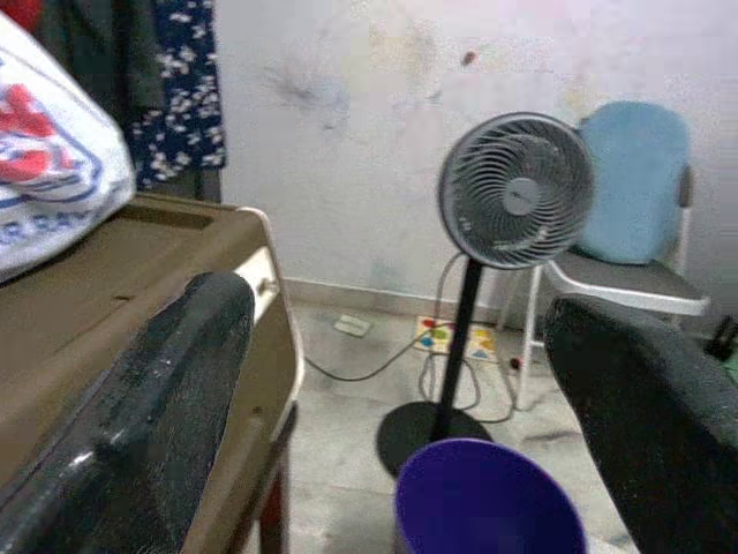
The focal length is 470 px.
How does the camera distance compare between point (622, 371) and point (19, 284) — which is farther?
point (19, 284)

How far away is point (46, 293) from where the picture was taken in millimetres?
324

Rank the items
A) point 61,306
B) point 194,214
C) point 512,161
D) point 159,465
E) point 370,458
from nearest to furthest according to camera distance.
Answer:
point 159,465 → point 61,306 → point 194,214 → point 512,161 → point 370,458

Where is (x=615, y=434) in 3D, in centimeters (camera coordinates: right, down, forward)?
(4.0, 2.6, 7.7)

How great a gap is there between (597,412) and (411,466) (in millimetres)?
672

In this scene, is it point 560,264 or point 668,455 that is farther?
point 560,264

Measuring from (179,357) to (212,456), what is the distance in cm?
2.9

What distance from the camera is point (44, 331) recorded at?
27.6 cm

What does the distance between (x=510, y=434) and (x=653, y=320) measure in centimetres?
119.3

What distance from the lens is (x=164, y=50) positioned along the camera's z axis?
101.9 cm

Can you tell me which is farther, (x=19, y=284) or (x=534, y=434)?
(x=534, y=434)

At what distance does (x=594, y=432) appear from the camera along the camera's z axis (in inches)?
3.31

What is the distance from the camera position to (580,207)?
75.8 cm

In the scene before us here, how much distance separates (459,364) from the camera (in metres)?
0.987

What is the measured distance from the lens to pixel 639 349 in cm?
7.1

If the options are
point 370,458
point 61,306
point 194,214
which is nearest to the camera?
point 61,306

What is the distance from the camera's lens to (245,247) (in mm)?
424

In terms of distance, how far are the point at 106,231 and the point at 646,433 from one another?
460 millimetres

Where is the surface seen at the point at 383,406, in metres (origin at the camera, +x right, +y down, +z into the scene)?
(0.031, 0.338, 1.223)

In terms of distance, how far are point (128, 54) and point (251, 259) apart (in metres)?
0.612

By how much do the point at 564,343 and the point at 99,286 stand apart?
1.095 feet

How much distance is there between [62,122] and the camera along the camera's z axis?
365 mm

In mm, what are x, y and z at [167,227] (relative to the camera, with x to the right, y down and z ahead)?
(-194, -46, 446)
